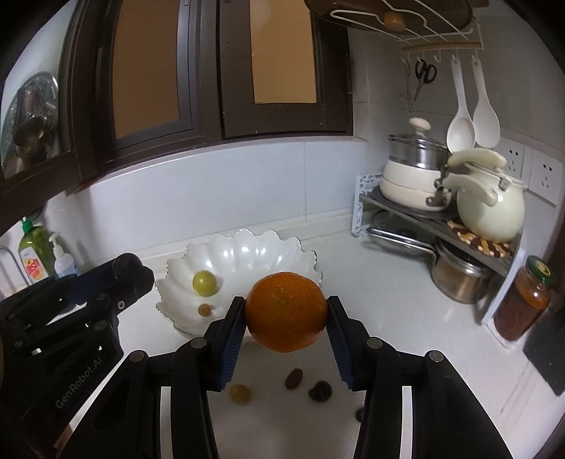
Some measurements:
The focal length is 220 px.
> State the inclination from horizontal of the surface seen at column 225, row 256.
around 48°
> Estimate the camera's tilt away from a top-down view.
around 63°
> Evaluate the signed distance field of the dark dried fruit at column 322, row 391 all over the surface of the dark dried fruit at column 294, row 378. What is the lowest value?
around 21 millimeters
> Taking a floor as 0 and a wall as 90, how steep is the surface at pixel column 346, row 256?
around 0°
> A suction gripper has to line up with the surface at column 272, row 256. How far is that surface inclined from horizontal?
around 49°
